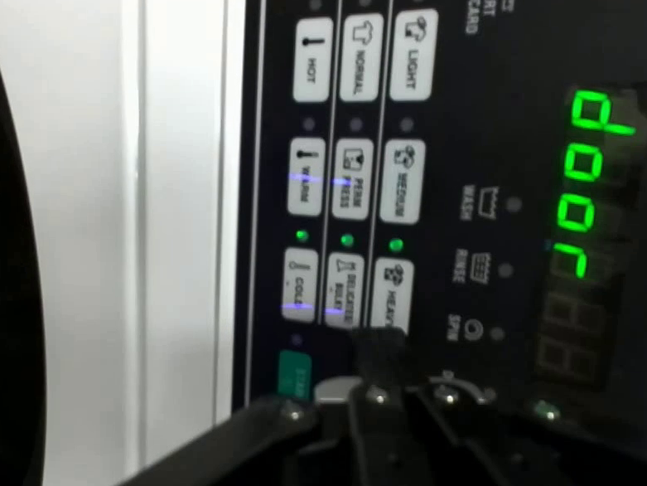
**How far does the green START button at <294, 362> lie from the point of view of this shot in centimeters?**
21.6 cm.

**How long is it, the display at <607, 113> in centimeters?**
7.9 cm.

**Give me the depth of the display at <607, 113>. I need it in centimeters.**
15.7 cm.

